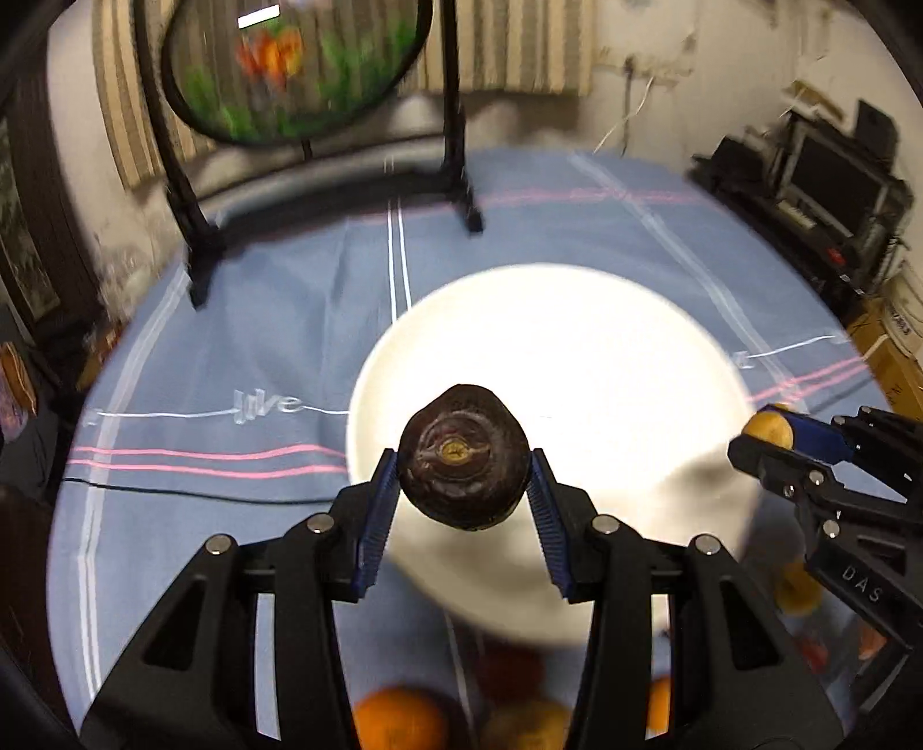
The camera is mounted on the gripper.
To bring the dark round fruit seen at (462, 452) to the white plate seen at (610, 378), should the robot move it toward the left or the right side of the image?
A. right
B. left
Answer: A
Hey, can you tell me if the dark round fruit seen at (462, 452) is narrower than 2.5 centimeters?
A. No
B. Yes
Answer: A
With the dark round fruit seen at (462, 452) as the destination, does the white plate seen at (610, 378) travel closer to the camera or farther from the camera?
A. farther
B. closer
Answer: B
